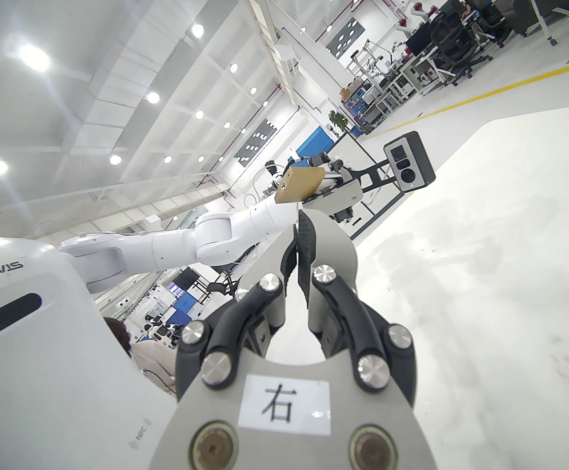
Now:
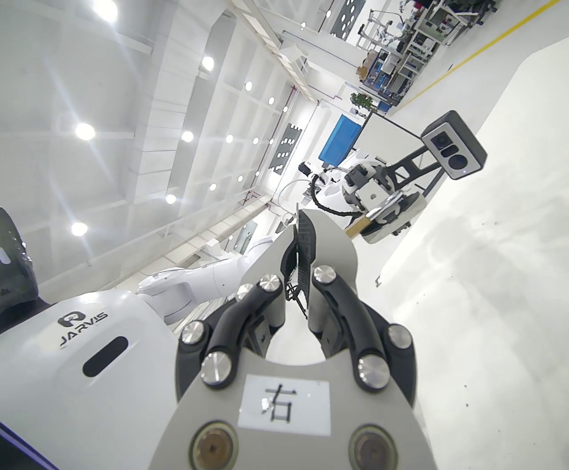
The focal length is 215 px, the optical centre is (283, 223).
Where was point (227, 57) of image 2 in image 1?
[219, 32]
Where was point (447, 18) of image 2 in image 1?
[429, 70]
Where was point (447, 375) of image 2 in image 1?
hidden
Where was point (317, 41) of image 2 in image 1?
[312, 50]
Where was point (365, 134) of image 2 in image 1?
[335, 151]
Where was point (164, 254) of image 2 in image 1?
[92, 219]
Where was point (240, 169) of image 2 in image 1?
[203, 149]
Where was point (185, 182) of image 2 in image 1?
[136, 145]
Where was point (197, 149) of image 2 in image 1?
[160, 114]
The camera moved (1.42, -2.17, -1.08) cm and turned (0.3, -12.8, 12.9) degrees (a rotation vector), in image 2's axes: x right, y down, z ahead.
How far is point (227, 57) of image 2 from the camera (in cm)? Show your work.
In image 1: (219, 32)
Lens distortion: too large to triangulate
Depth by eye ≈ 372.2 cm
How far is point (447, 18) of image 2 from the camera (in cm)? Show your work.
In image 1: (429, 70)
Lens distortion: too large to triangulate
Depth by eye ≈ 337.1 cm
